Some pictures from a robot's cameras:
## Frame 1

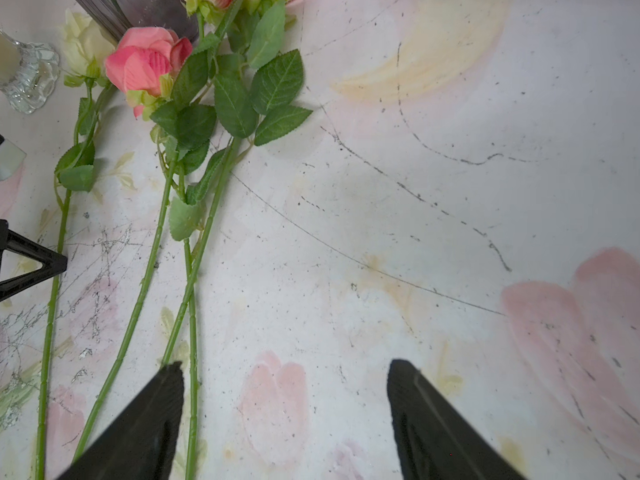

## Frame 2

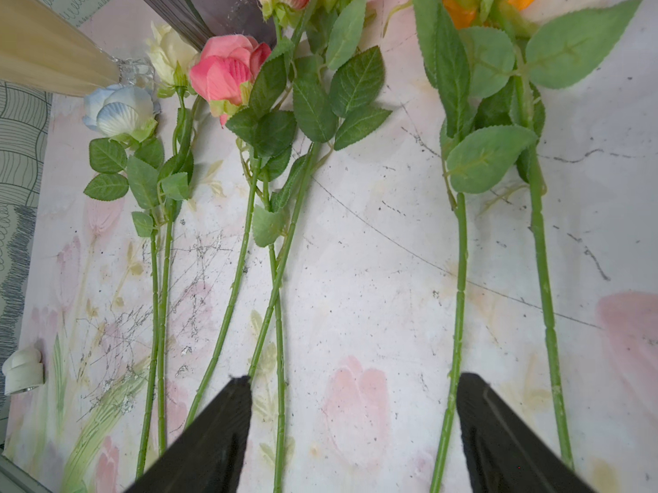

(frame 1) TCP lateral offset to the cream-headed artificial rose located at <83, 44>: 7.7 inches to the left
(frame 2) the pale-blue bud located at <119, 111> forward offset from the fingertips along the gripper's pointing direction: 11.8 inches
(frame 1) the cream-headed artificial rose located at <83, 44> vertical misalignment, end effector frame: 3.6 inches up
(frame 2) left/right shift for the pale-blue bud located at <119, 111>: 10.8 inches to the left
